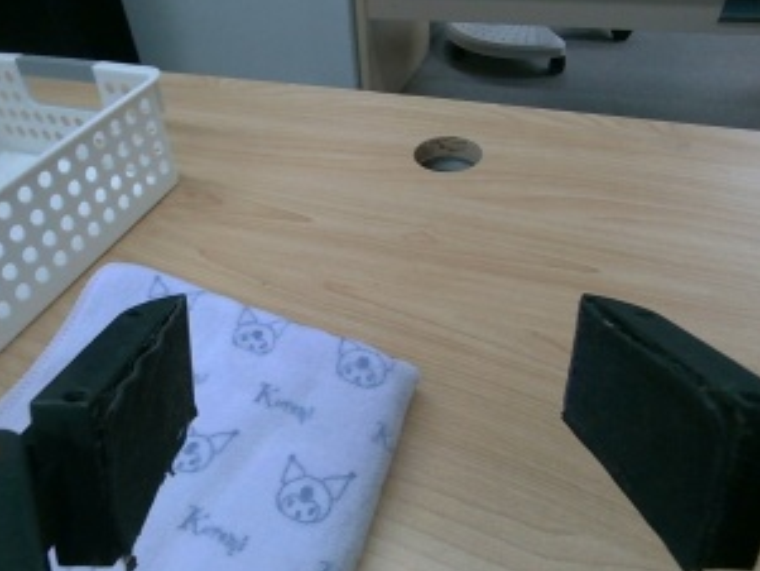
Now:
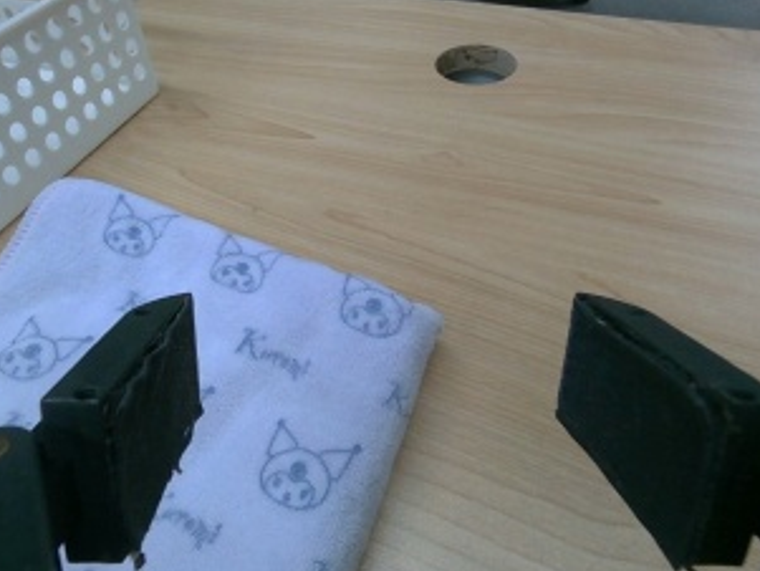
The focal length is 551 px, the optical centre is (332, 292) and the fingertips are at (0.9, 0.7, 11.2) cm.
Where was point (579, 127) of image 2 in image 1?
[533, 208]
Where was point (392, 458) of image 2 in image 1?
[380, 483]
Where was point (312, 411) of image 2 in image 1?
[316, 447]
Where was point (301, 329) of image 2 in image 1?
[306, 382]
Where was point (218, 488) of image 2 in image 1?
[244, 509]
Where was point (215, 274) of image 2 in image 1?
[236, 339]
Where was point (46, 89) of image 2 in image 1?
[91, 186]
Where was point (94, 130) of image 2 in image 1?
[126, 217]
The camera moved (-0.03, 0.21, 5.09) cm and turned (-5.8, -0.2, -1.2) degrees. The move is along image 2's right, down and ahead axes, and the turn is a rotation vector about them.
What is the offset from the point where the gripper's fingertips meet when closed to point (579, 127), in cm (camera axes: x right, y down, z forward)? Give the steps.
In image 1: (533, 208)
Lens distortion: small
Corrected for the turn = (533, 208) rotated by (5.8, 0.2, 1.2) degrees = (542, 154)
Shift in x = 542 - 579 = -37 px
Pixels from centre = 542 - 332 = 210 px
Depth = (focal length * move right - pixels from centre * move ahead) / shift = (551 * (-0.03) - 210 * 5.09) / (-37) = (-16.53 - 1068.9) / (-37) = -1085.43 / (-37) = 29.3 cm
Right of the camera = (x - centre x) * depth / focal length = (579 - 332) * 29.3 / 551 = 13.1 cm
Down from the camera = (y - centre y) * depth / focal length = (127 - 292) * 29.3 / 551 = -8.8 cm
From the fingertips = (right, down, depth) - fingertips = (13.1, -8.8, 29.3) - (0.9, 0.7, 11.2) = (12.2, -9.5, 18.1) cm
Between the fingers? no
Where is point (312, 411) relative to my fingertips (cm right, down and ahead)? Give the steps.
In image 1: (316, 447)
Lens distortion: small
Corrected for the turn = (316, 447) rotated by (5.8, 0.2, 1.2) degrees = (316, 388)
Shift in y = 388 - 411 = -23 px
Pixels from centre = 388 - 292 = 96 px
Depth = (focal length * move down - pixels from centre * move ahead) / shift = (551 * 0.21 - 96 * 5.09) / (-23) = (115.71 - 488.64) / (-23) = -372.93 / (-23) = 16.2 cm
Right of the camera = (x - centre x) * depth / focal length = (312 - 332) * 16.2 / 551 = -0.6 cm
Down from the camera = (y - centre y) * depth / focal length = (411 - 292) * 16.2 / 551 = 3.5 cm
From the fingertips = (right, down, depth) - fingertips = (-0.6, 3.5, 16.2) - (0.9, 0.7, 11.2) = (-1.5, 2.8, 5.0) cm
Between the fingers? no
